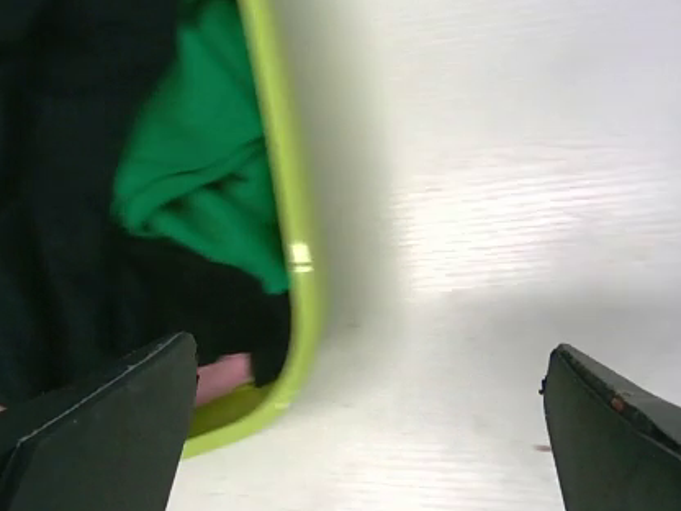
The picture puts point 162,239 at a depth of 0.292 metres.
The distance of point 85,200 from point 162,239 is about 0.035 metres.
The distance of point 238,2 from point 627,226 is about 0.219 metres.
